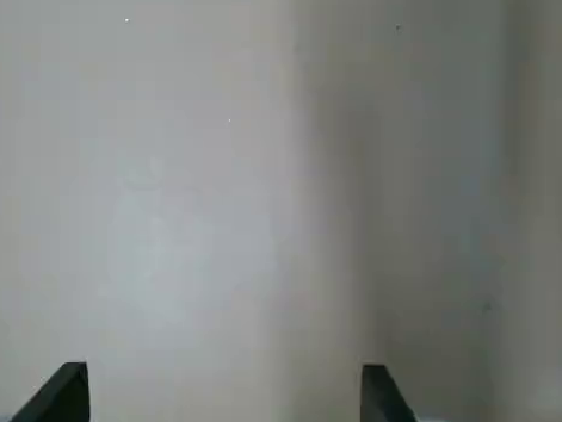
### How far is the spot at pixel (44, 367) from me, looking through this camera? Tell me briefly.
The distance between the lens and the spot at pixel (44, 367) is 63.0 centimetres.

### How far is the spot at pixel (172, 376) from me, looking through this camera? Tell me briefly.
The distance between the lens and the spot at pixel (172, 376) is 64.3 centimetres.

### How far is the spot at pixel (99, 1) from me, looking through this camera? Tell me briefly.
The distance between the lens and the spot at pixel (99, 1) is 55.5 centimetres.

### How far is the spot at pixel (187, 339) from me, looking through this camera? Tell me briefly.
The distance between the lens and the spot at pixel (187, 339) is 63.5 centimetres.

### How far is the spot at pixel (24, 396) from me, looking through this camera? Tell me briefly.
The distance between the lens and the spot at pixel (24, 396) is 63.6 centimetres.

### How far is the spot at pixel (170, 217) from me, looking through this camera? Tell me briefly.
The distance between the lens and the spot at pixel (170, 217) is 60.5 centimetres.

